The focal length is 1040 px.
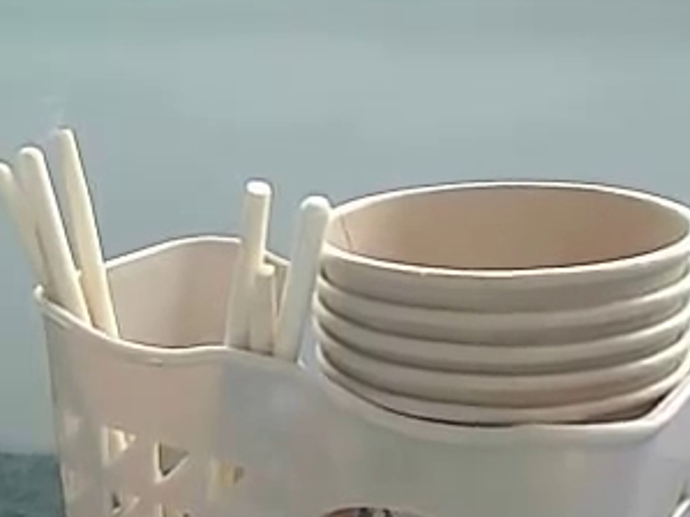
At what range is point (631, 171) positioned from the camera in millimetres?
442

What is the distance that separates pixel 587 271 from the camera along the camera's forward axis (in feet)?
0.570

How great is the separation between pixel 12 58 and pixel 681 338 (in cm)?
36.7

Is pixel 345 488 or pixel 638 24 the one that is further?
pixel 638 24

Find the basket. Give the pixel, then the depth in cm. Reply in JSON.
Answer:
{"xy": [98, 400], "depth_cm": 23.3}

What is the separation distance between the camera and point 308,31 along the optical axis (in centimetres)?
44.8

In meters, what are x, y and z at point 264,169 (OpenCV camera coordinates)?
(-0.036, -0.039, 0.467)

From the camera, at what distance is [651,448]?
18.2 centimetres

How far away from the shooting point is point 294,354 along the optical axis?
7.98 inches

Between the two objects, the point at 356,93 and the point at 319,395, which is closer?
the point at 319,395

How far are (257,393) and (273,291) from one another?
0.022 m

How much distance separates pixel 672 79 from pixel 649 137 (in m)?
0.023

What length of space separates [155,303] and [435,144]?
0.201 meters

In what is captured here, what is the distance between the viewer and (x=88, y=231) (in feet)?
0.814

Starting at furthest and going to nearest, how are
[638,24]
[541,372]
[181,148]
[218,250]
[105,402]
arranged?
[181,148] > [638,24] > [218,250] > [105,402] > [541,372]

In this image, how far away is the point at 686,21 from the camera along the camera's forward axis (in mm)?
425

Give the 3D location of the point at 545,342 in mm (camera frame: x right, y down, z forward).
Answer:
(34, 14, 177)

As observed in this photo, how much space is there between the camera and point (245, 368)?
8.14 inches
